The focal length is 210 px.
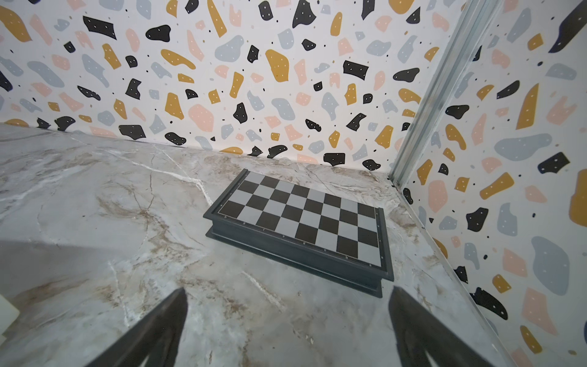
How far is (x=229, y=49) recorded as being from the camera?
0.407 metres

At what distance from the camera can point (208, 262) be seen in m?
0.263

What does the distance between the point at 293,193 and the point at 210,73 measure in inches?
11.81

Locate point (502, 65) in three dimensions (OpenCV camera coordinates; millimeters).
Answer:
(344, -177, 332)

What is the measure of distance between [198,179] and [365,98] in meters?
0.384

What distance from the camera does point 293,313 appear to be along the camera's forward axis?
0.231 metres

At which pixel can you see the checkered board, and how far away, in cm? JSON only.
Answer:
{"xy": [305, 219], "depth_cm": 29.6}

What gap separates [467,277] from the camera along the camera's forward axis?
348 millimetres

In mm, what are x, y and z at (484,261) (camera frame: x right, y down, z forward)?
(309, 116, 326)

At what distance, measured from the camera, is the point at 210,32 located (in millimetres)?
392

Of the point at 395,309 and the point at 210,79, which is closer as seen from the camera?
the point at 395,309

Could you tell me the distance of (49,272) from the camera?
22.9 cm

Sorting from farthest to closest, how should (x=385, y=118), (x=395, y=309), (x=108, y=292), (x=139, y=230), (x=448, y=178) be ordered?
(x=385, y=118) → (x=448, y=178) → (x=139, y=230) → (x=108, y=292) → (x=395, y=309)

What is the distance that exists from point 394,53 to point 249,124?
33.4 centimetres

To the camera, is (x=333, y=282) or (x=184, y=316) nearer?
(x=184, y=316)

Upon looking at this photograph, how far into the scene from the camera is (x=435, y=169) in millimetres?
438

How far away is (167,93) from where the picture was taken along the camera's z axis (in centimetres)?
44.9

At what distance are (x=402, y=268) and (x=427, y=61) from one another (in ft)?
1.252
